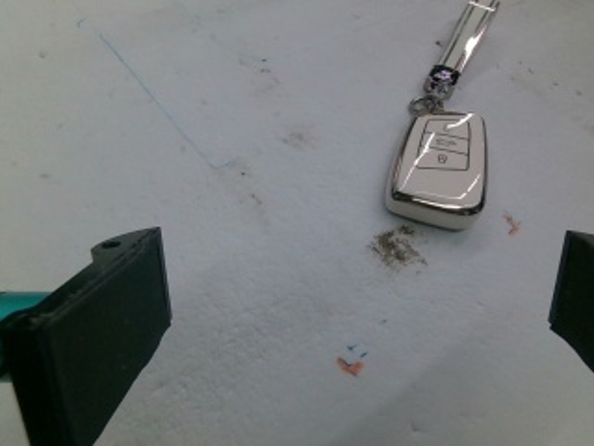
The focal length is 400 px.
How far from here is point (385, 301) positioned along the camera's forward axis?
15.4 centimetres

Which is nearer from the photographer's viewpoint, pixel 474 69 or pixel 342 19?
pixel 474 69

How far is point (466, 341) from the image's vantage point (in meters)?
0.146

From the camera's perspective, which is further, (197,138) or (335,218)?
(197,138)

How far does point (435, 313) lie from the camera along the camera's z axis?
15.2 cm

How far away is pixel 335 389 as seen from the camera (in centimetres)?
13.6

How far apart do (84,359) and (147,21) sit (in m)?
0.241

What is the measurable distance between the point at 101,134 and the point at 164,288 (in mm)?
132

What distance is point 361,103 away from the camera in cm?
21.6

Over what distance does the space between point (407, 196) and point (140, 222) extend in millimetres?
111

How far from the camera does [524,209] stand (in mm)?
181

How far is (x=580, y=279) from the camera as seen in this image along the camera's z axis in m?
0.085

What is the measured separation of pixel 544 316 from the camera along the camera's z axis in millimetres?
152

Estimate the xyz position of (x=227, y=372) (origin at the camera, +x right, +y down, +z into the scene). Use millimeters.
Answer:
(-23, 51, 138)

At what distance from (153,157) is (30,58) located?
0.104m

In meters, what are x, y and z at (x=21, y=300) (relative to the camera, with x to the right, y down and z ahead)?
(-0.049, 0.014, 0.075)

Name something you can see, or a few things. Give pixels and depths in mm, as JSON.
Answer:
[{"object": "key fob", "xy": [439, 168], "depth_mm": 171}]

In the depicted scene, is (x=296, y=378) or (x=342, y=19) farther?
(x=342, y=19)
